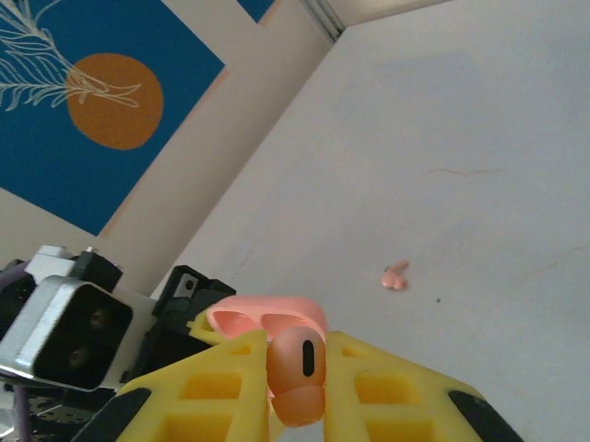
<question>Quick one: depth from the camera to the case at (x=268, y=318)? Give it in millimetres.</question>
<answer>Close to 145 mm.</answer>
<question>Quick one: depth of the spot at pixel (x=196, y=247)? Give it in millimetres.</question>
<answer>Looks like 667 mm.</answer>
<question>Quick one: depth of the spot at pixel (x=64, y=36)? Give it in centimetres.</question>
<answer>Its depth is about 56.8 cm.</answer>
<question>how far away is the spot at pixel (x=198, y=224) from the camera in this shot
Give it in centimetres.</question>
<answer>Depth: 76.8 cm.</answer>
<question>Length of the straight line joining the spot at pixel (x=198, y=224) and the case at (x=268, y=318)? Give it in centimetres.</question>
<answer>~65.2 cm</answer>
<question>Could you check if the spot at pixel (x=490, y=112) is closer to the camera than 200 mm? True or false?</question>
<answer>false</answer>
